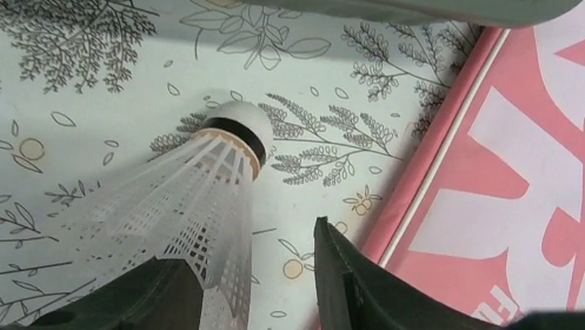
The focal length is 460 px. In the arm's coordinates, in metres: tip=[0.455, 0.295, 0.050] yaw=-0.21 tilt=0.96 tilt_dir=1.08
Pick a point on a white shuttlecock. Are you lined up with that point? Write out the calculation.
White shuttlecock: pixel (184, 205)
Going straight down, the gripper lands at: (238, 228)
Offset right in the image ≈ -0.020 m
Offset up in the image ≈ 0.008 m
Image right, in the arm's axes = (cos(yaw), sin(yaw)) = (cos(-0.21), sin(-0.21)) = (0.978, -0.208)
Image up, in the arm's axes = (-sin(yaw), cos(yaw)) = (0.208, 0.978)
Move = offset right · image right + offset up · image up = -0.020 · (0.978, -0.208) + 0.008 · (0.208, 0.978) = (-0.018, 0.012) m
Goal = tip + move = (0.455, 0.295) + (-0.018, 0.012) = (0.437, 0.307) m
Distance to move = √((-0.018)² + 0.012²) = 0.022 m
Lined up (within 0.02 m)? 0.022 ≥ 0.02, so no
